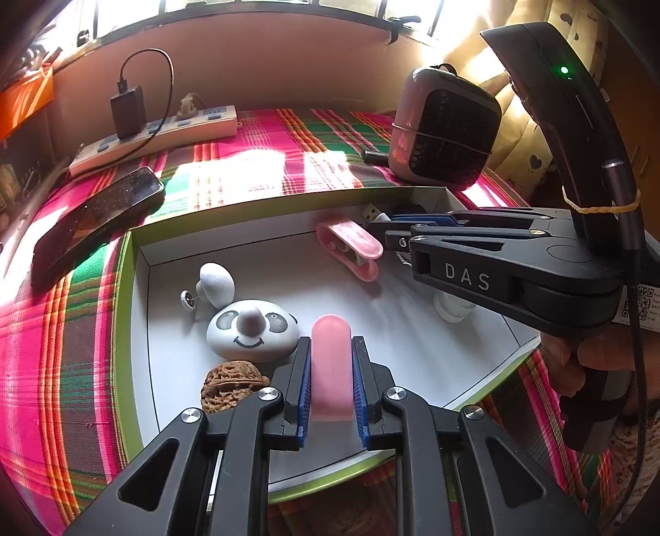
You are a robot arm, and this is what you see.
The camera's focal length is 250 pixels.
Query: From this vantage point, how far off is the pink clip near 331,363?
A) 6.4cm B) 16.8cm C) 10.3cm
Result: C
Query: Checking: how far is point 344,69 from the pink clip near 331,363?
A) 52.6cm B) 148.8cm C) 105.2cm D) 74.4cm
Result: A
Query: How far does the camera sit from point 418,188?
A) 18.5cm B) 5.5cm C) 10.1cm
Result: A
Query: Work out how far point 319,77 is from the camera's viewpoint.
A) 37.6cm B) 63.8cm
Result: A
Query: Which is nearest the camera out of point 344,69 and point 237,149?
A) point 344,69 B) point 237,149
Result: B
